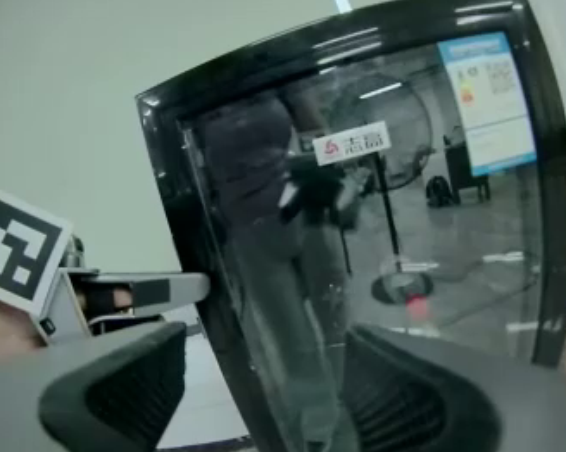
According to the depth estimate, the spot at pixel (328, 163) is 201 millimeters from the camera.
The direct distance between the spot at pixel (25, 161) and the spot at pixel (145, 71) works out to 579 millimeters.
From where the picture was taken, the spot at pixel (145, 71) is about 729 millimeters away.
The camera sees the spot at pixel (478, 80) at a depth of 160 millimeters.
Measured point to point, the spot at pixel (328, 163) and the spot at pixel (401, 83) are 85 millimeters apart.
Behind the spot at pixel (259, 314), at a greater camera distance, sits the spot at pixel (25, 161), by 437 millimeters.
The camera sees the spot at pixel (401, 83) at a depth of 174 millimeters.
